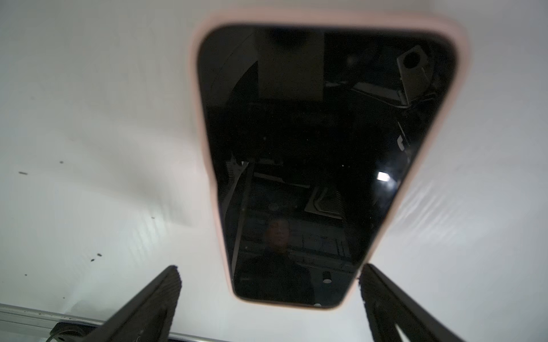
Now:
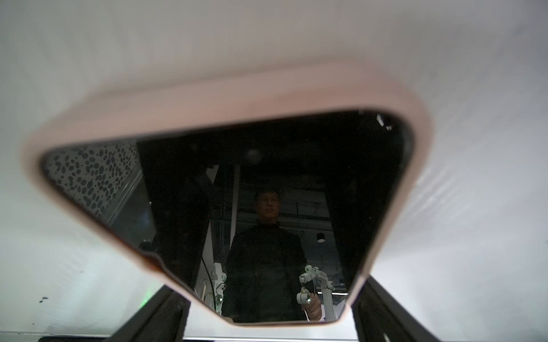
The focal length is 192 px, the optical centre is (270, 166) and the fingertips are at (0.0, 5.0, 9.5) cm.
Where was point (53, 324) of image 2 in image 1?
[82, 300]
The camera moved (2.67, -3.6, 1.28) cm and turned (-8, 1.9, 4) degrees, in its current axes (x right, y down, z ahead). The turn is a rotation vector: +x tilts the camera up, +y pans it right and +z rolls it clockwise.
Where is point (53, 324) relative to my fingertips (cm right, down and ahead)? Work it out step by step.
In image 1: (82, 300)
Lens distortion: small
Corrected for the turn = (82, 300) rotated by (8, -1.9, -4) degrees = (95, 279)
Disparity in y = 279 - 324 = -45 px
Pixels from centre = 279 - 166 = 113 px
Depth = (focal length * move down - pixels from centre * move ahead) / disparity = (192 * (-3.6) - 113 * 1.28) / (-45) = (-691.2 - 144.64) / (-45) = -835.84 / (-45) = 18.6 cm
Right of the camera ~ -21.1 cm
Down from the camera ~ 14.4 cm
Offset = (right, down, depth) - fingertips = (-21.1, 14.4, 18.6) - (0.0, 5.0, 9.5) = (-21.1, 9.4, 9.1) cm
Between the fingers? no
